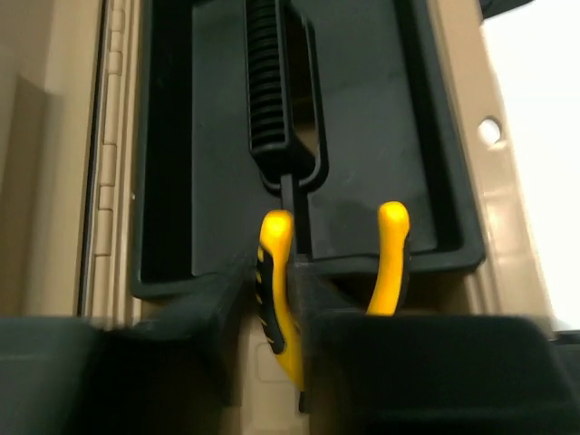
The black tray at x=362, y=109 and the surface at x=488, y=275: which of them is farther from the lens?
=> The black tray at x=362, y=109.
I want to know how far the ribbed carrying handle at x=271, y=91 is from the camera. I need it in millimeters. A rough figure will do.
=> 220 mm.
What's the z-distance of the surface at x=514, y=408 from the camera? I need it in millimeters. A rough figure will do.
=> 29 mm.
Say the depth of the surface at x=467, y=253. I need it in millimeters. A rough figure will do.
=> 165 mm.
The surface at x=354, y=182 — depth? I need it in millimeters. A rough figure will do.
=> 236 mm.
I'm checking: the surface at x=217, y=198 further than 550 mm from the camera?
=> Nope.
